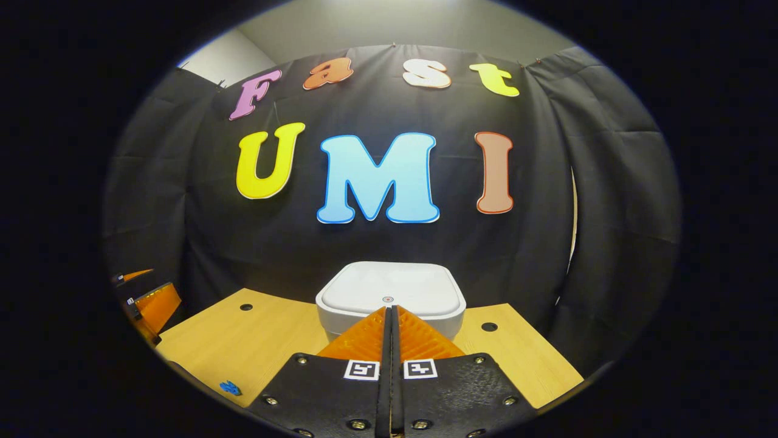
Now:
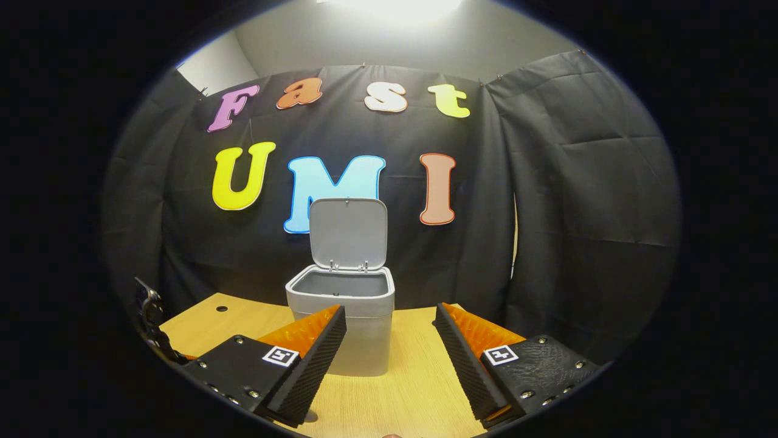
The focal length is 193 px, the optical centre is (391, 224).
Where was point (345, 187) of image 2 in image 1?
[389, 168]
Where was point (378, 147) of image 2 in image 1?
[425, 124]
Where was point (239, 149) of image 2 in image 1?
[265, 133]
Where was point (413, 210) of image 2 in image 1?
[469, 195]
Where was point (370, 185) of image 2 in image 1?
[419, 165]
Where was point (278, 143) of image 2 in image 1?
[307, 123]
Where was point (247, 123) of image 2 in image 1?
[271, 107]
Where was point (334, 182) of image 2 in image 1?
[376, 163]
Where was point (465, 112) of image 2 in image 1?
[514, 91]
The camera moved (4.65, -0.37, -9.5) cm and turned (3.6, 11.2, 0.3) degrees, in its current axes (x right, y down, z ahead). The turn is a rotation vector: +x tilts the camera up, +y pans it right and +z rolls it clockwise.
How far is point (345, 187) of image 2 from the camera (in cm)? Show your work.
In image 1: (389, 168)
Lens distortion: too large to triangulate
Depth by eye ≈ 61.5 cm
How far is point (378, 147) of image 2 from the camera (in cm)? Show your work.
In image 1: (425, 124)
Lens distortion: too large to triangulate
Depth by eye ≈ 64.8 cm
